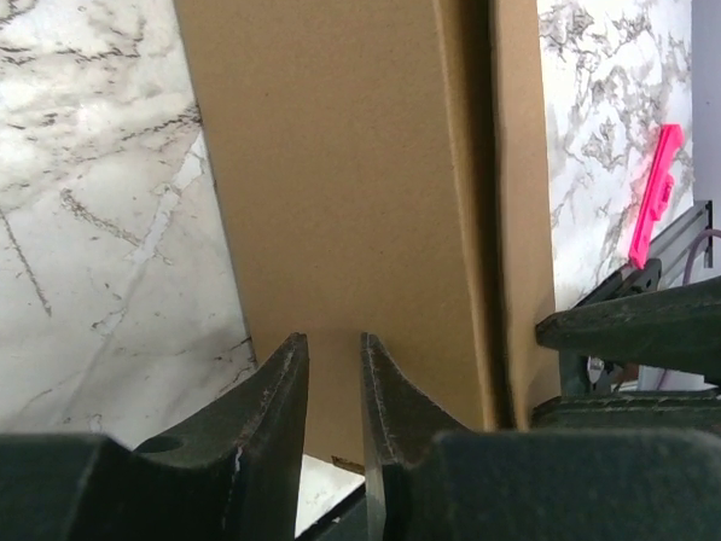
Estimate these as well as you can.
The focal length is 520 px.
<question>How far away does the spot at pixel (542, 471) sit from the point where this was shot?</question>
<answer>0.033 m</answer>
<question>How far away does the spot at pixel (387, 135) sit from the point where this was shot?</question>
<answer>0.131 m</answer>
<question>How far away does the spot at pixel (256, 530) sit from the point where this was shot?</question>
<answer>0.076 m</answer>
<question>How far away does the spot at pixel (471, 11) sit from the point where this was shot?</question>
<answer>0.125 m</answer>
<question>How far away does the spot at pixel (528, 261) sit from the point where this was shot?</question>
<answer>0.146 m</answer>
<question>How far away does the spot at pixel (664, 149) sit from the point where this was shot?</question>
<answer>0.524 m</answer>
